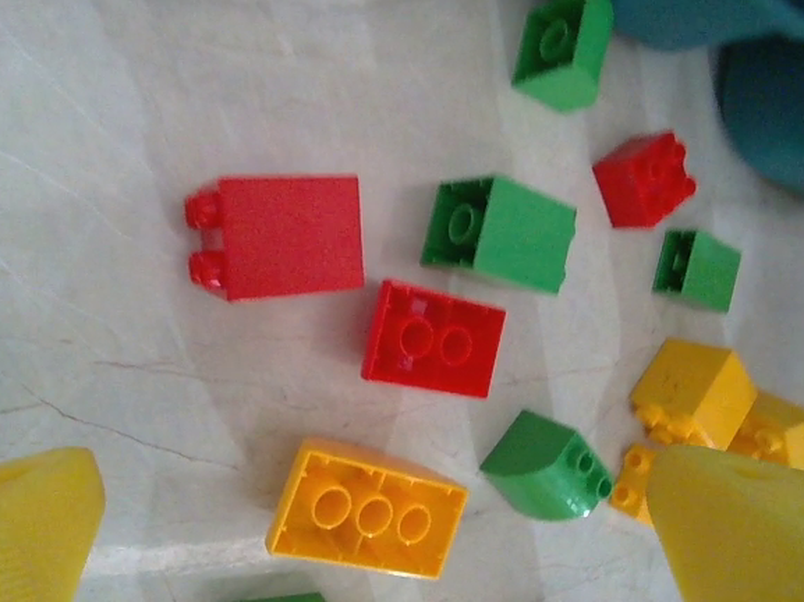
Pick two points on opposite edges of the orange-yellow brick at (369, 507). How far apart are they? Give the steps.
True size ≈ 3.4 cm
Edge pixels: (351, 566), (386, 459)
Apparent size = √((386 − 351)² + (566 − 459)²) = 113 px
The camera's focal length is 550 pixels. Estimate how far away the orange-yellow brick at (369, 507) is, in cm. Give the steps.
Depth = focal length × true size / apparent size = 550 × 3.4 / 113 = 16.5 cm
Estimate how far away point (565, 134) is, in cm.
22.8
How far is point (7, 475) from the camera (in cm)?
7.9
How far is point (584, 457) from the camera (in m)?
0.20
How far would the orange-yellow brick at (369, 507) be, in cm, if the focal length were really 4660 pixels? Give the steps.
Depth = focal length × true size / apparent size = 4660 × 3.4 / 113 = 140.2 cm
